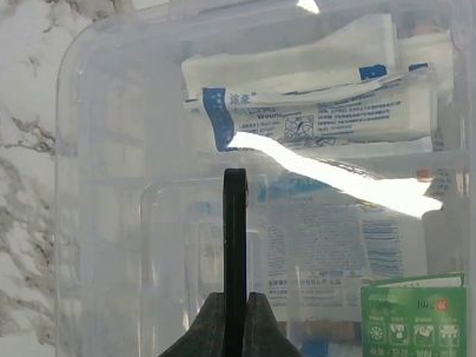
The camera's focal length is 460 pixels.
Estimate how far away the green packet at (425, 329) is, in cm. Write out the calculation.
True span ≈ 3.2 cm
Edge pixels: (362, 331), (466, 329)
Span in the image = √((466 − 362)² + (331 − 329)²) = 104 px
Depth = focal length × true span / span in the image = 460 × 3.2 / 104 = 14.2 cm
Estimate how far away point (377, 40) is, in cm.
15.5
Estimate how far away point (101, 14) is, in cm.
34.4
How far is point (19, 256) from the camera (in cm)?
37.9
